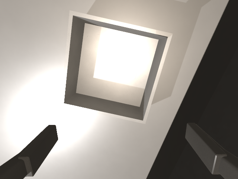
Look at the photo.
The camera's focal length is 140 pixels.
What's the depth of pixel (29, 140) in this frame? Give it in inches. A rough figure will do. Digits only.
13
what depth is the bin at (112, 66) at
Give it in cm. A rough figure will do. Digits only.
26
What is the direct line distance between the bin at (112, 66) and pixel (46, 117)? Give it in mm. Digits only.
189
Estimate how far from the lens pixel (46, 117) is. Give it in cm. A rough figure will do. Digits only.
31
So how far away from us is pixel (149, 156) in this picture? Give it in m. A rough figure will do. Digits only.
0.32
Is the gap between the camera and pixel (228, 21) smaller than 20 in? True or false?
False.
